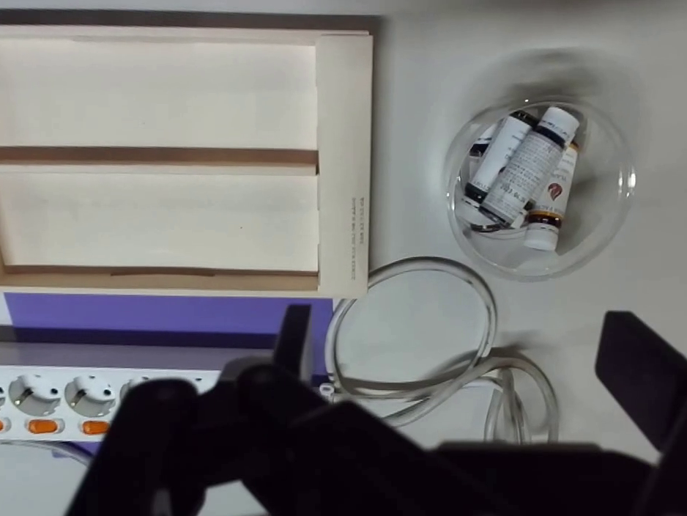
Prompt: Length of the small white-labelled bottle at (536, 156) (longest side)? Reply in plain English.
Response: Around 7.9 cm, longest side.

Prompt: 1 cm wide hole, the small white-labelled bottle at (536, 156) pass or not
Yes or no?
Response: No

